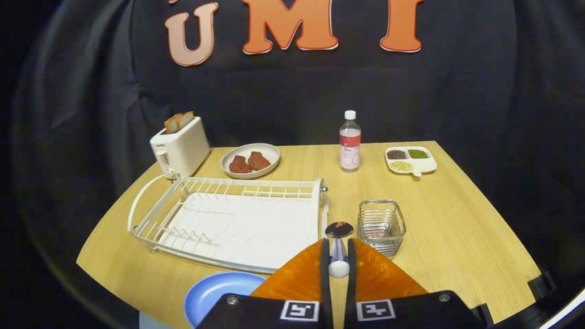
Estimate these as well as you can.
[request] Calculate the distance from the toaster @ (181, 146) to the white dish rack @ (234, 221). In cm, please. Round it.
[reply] roughly 30 cm
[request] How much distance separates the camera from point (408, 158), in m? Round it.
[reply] It's 0.58 m away.
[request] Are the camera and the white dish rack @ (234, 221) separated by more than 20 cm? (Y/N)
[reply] Y
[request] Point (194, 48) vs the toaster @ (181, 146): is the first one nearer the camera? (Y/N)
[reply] N
